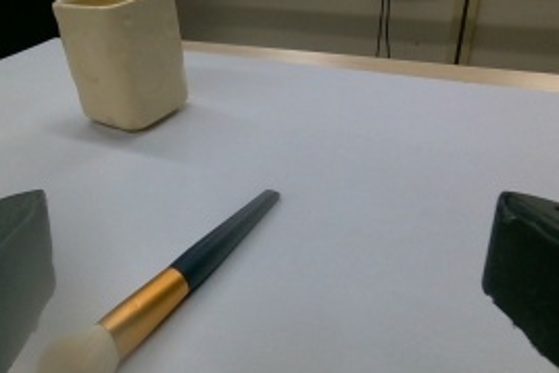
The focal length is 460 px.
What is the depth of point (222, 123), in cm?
39.3
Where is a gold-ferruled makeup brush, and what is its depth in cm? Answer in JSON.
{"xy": [82, 359], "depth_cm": 17.8}
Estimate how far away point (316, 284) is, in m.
0.23
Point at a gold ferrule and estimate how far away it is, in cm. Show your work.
Position in the image: (136, 317)
Opposite edges: (113, 337), (185, 280)
Apparent size = sqrt((185 - 113)^2 + (337 - 280)^2) = 92 px
Physical size ≈ 4.4 cm
Distance from the camera = focal length * physical size / apparent size = 460 * 4.4 / 92 = 22.0 cm
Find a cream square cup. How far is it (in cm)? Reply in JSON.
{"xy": [115, 17], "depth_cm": 33.9}
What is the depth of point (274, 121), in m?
0.39
